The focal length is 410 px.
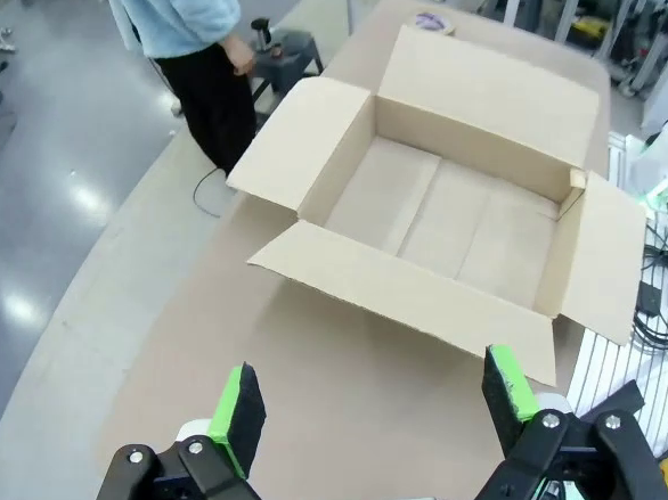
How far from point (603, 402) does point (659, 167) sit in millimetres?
516

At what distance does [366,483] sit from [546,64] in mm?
891

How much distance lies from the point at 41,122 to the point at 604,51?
141.39 inches

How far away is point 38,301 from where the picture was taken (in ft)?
5.295

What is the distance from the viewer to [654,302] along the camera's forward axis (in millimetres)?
659

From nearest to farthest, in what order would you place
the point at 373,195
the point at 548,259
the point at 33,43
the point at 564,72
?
the point at 548,259 < the point at 373,195 < the point at 564,72 < the point at 33,43

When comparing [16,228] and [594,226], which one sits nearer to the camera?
[594,226]

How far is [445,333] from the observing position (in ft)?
1.254

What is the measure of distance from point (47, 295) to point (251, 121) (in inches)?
50.18

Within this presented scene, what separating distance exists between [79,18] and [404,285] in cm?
394.7

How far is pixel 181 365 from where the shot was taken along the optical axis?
0.555 meters

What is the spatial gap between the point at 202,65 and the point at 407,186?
770 mm

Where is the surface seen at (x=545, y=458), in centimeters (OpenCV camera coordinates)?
(4.9, 4.9, 7.9)

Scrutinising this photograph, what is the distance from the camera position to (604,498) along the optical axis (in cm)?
7.3

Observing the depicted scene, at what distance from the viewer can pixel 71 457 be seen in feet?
4.205

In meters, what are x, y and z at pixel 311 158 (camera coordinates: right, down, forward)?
(-0.031, -0.126, 0.563)

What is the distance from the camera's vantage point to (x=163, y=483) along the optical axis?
0.087 metres

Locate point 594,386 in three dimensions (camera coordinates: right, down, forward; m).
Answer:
(0.479, 0.254, 0.627)

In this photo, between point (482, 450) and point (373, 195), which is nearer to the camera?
point (482, 450)

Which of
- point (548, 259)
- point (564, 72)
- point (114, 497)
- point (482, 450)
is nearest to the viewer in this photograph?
point (114, 497)

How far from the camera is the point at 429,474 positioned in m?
0.471

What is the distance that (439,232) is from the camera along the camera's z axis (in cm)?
61.8
